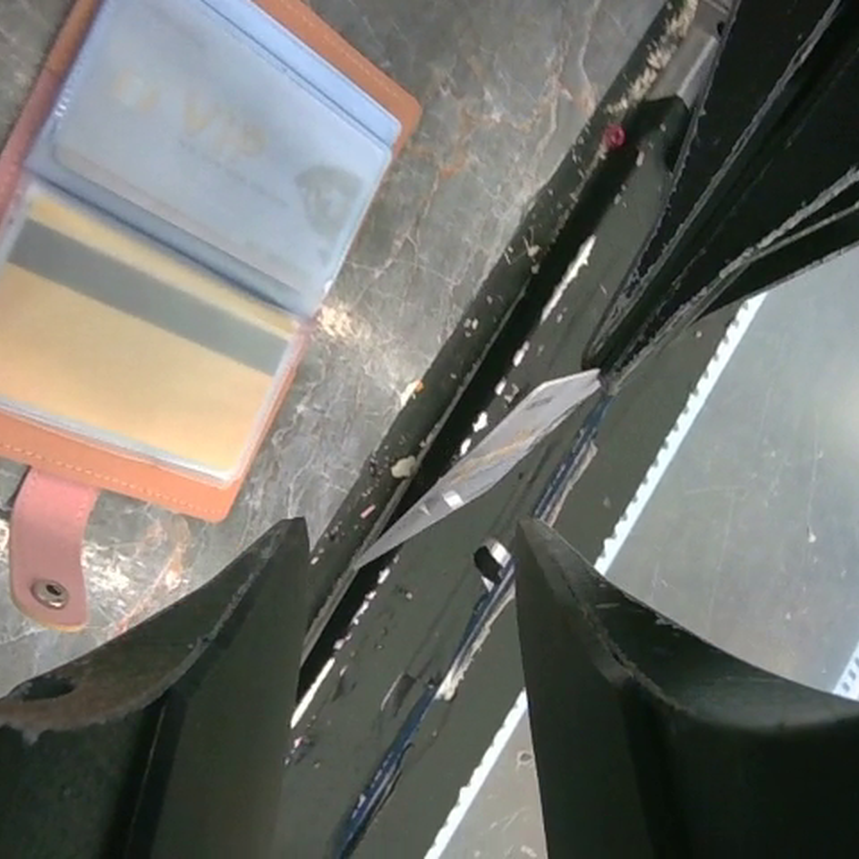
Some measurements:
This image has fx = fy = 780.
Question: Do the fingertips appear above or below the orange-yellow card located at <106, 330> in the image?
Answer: below

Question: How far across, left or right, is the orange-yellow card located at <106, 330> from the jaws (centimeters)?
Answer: left by 8.7 centimeters

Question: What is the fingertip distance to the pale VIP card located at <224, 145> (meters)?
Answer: 0.138 meters

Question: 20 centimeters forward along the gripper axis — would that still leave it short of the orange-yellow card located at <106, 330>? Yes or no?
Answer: no

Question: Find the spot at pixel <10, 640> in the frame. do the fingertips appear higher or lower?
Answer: higher

